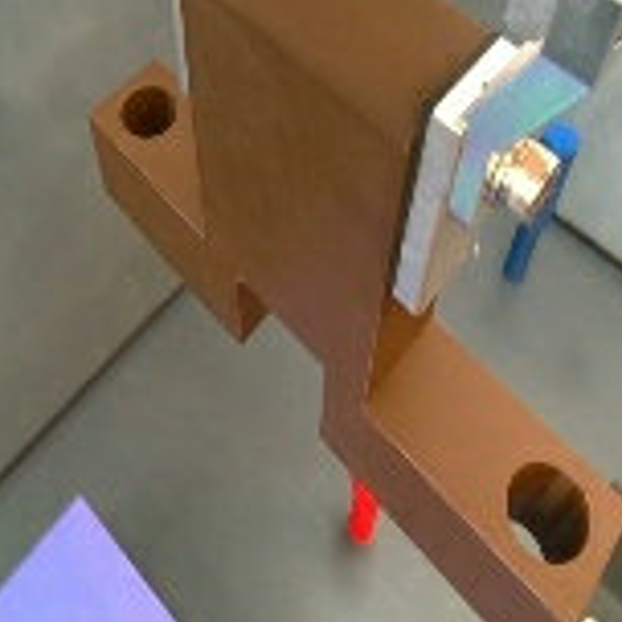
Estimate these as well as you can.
Which one is closer up, the long flat bar at (509, 538) or the surface at (169, 374)? Reply in plain English.
The long flat bar at (509, 538), I think.
Estimate how far the long flat bar at (509, 538) lies from the surface at (30, 431) in the physical scene. [m] Reply in plain English.
That's roughly 0.315 m.
Measure the straight-line distance from the surface at (26, 284) to the surface at (79, 321). [m] Reply in plain English.
About 0.038 m apart.
From the camera, how far is the surface at (26, 284) (m)? Reply in plain English.
Estimated at 0.381 m.
Tell me how far into the scene the surface at (79, 321) sits, measured from the camera. [m] Reply in plain English.
Approximately 0.403 m.
What's the 3D distance the surface at (10, 501) to the surface at (169, 374) (m)? Reply in plain English.
I get 0.113 m.
